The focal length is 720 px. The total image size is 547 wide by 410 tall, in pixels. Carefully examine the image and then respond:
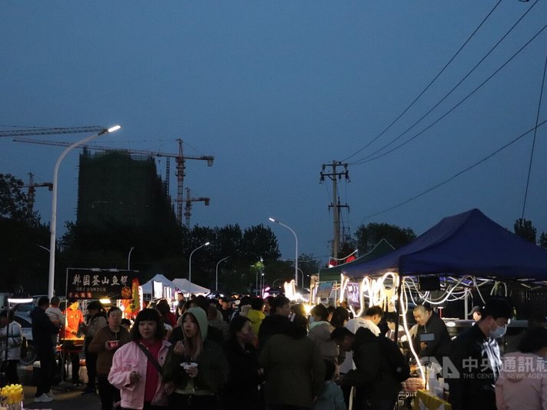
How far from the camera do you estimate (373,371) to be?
7753mm

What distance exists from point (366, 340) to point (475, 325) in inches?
66.0

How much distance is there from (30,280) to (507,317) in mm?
65525

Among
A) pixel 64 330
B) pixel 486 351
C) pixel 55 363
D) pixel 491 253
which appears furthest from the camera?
pixel 64 330

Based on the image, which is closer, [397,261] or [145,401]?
[145,401]

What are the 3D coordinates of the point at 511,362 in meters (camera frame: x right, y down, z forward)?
(1.83, 1.21, 5.51)

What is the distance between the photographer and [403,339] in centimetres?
1336

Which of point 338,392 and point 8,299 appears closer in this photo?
point 338,392

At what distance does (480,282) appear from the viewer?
14668 mm

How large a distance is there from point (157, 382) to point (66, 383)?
33.4 feet

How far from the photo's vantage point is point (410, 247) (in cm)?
1146

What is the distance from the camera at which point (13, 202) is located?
1961 inches

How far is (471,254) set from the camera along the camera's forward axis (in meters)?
10.2

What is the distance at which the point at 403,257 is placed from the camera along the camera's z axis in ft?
33.1

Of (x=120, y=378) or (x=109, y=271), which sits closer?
(x=120, y=378)

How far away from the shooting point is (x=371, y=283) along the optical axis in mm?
15101

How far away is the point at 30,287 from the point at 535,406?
6703cm

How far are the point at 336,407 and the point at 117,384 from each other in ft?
7.49

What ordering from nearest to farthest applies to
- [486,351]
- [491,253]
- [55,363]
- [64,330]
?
[486,351] → [491,253] → [55,363] → [64,330]

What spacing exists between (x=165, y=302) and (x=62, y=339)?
356 centimetres

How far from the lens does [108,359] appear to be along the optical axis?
10.0m

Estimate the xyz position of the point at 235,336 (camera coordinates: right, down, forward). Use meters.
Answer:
(-0.38, 1.31, 7.18)

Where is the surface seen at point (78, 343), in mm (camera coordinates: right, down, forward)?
(-4433, 3143, 16368)
